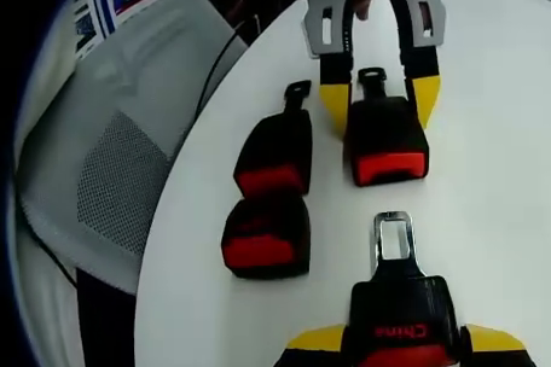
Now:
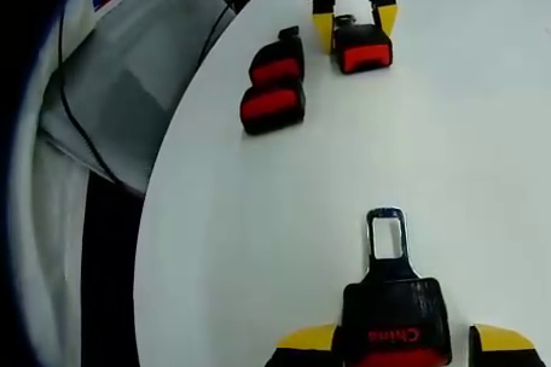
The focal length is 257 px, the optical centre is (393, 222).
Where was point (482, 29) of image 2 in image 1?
[541, 95]
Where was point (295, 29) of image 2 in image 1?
[307, 86]
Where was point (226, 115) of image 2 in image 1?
[214, 223]
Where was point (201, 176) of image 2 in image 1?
[189, 316]
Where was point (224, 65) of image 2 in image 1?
[220, 128]
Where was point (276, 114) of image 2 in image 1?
[269, 267]
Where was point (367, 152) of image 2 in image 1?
hidden
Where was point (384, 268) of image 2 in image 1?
moved
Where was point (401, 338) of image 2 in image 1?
moved
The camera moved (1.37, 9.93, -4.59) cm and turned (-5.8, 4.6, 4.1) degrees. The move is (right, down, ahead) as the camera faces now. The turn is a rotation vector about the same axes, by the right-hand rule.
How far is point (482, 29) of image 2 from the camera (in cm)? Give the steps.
In image 1: (541, 95)
Lens distortion: too large to triangulate
Depth by eye ≈ 28.8 cm
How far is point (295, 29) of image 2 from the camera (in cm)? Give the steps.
In image 1: (307, 86)
Lens distortion: too large to triangulate
Depth by eye ≈ 24.0 cm
